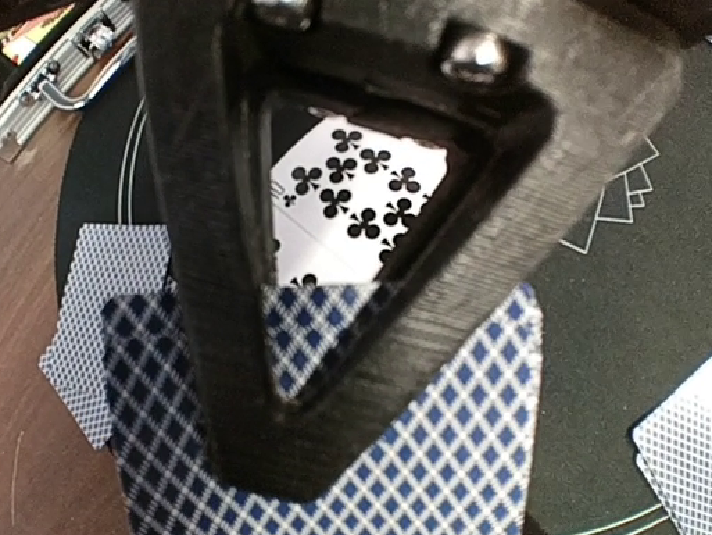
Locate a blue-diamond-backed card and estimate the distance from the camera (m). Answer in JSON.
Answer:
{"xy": [435, 473], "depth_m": 0.061}

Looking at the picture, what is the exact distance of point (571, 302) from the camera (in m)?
0.176

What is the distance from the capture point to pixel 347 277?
190mm

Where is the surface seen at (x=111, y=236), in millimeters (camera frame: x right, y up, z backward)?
(-123, 15, -213)

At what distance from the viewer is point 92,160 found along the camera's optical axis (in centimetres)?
23.3

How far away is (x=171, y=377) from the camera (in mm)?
55

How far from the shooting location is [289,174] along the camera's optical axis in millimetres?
206

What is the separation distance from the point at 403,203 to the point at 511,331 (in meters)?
0.139

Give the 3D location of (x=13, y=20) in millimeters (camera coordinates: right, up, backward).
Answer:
(-76, 55, -75)

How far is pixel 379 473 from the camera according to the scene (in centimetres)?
6.1

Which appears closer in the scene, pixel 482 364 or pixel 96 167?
pixel 482 364

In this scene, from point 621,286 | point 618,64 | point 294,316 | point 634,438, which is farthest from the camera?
point 621,286

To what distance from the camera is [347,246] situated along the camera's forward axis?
19.3 cm

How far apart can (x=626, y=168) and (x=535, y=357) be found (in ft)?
0.566

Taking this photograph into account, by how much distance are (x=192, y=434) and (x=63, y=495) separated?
0.648 feet

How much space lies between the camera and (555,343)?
0.172 m

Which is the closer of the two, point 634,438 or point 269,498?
point 269,498

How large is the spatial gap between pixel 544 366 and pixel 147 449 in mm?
155
